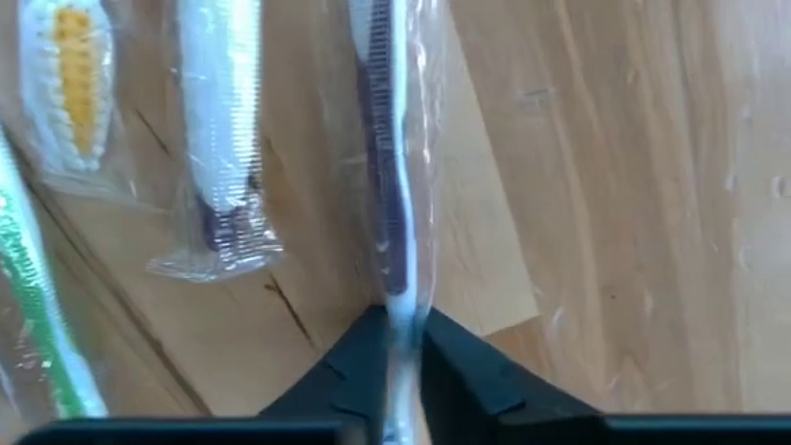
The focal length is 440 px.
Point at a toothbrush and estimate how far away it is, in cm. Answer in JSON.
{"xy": [66, 25], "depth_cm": 6.8}
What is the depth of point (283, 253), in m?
0.085
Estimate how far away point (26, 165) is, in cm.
7.4
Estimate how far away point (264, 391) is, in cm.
9.7
